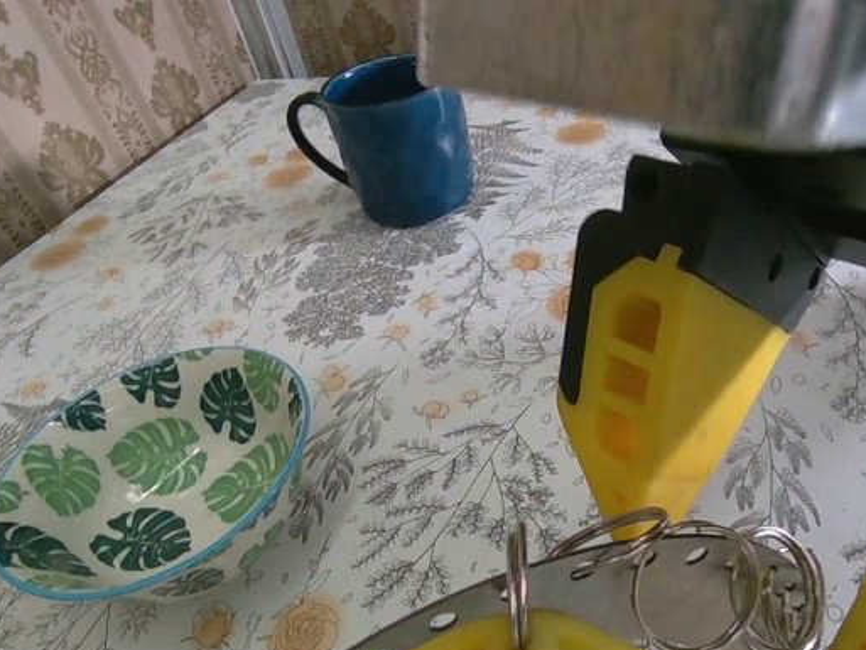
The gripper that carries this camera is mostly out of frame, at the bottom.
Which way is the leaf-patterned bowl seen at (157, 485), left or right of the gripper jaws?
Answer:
Left
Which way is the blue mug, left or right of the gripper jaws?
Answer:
Left
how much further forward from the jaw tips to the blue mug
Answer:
Around 359 mm
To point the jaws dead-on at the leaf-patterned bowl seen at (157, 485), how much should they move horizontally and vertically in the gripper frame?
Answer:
162 mm to the left, 89 mm down
